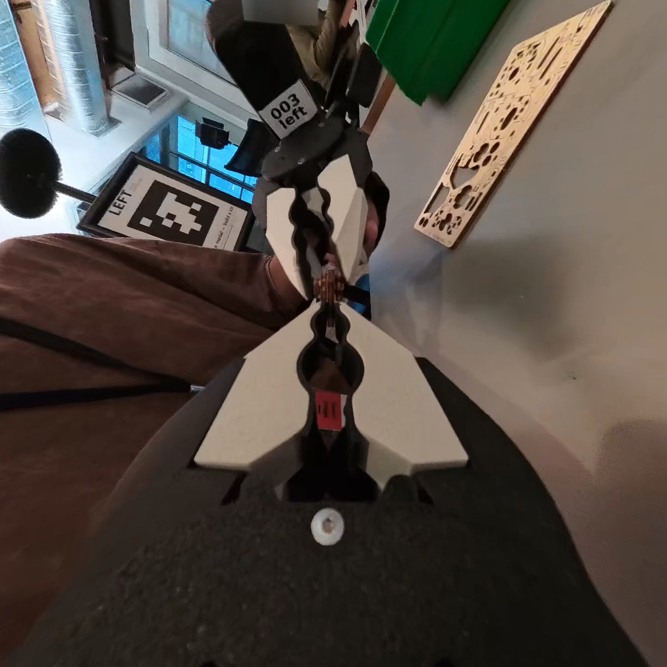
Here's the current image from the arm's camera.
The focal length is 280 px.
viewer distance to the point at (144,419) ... 26.7 centimeters.
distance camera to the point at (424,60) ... 30.8 centimeters.
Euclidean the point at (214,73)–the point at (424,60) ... 529.0 centimeters.
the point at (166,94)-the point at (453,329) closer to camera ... The point at (453,329).
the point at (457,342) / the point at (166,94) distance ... 530.9 centimeters.
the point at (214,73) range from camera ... 396.5 centimeters.
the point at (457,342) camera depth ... 21.1 centimeters.
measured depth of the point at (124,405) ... 26.5 centimeters.
